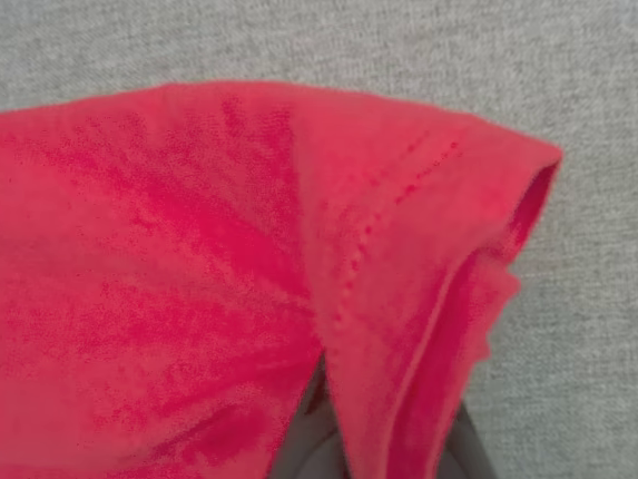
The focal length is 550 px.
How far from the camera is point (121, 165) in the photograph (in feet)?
0.43

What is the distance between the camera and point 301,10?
5.08 inches

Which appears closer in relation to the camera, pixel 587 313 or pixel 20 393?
pixel 587 313

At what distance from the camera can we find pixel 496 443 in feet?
0.39

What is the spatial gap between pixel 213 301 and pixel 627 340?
0.302 ft

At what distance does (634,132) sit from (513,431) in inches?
2.75

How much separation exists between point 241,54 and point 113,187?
43 mm

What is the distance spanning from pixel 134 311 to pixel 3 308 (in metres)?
0.03

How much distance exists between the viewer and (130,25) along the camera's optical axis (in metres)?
0.14

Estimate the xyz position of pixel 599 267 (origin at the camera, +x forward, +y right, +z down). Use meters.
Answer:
(0.113, 0.060, 0.006)

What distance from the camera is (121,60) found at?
0.14 m

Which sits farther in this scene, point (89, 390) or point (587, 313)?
point (89, 390)

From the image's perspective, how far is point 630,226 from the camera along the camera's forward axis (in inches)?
4.41

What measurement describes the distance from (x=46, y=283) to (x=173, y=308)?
3.2 cm

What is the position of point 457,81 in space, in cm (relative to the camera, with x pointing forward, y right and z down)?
(12.1, 3.0, -3.4)

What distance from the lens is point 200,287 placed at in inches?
5.04

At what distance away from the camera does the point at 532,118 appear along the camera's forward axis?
0.384 feet

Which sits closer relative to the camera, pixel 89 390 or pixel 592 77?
pixel 592 77

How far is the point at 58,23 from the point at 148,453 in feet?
0.36

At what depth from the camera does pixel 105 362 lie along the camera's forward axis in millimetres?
135

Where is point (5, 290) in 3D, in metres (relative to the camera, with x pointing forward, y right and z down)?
(0.137, -0.077, 0.013)
